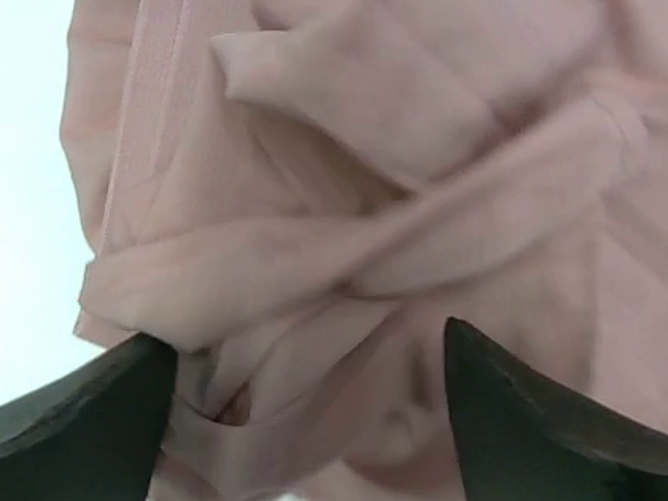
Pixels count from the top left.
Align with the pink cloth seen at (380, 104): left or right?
Relative to my fingers, the pink cloth seen at (380, 104) is on my right.
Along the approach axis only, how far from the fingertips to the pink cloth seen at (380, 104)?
Depth-wise, along the approach, the pink cloth seen at (380, 104) lies in front of the fingers by 2.3 cm.
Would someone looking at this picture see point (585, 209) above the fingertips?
Yes.
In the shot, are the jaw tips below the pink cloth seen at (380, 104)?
Yes.
